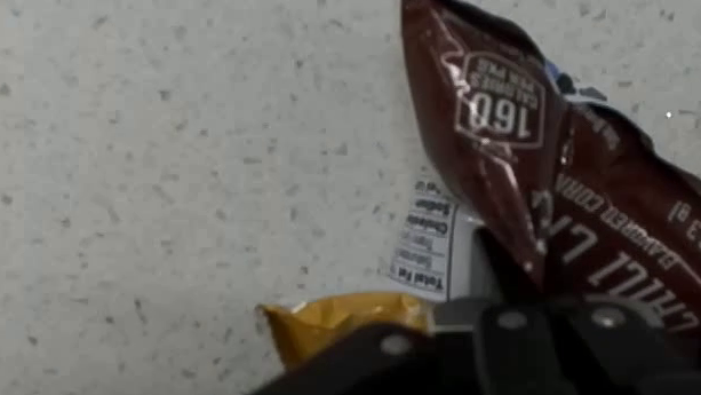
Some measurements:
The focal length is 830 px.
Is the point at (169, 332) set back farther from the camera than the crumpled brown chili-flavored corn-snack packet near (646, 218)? yes
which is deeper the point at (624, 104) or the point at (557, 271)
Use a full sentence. Of the point at (624, 104) and the point at (557, 271), the more remote from the camera is the point at (624, 104).
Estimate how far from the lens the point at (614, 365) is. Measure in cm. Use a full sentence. The image puts the point at (614, 365) at a depth of 11.2 cm.
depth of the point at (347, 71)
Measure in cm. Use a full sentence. Measured from the camera, the point at (347, 71) is 20.0 cm away.
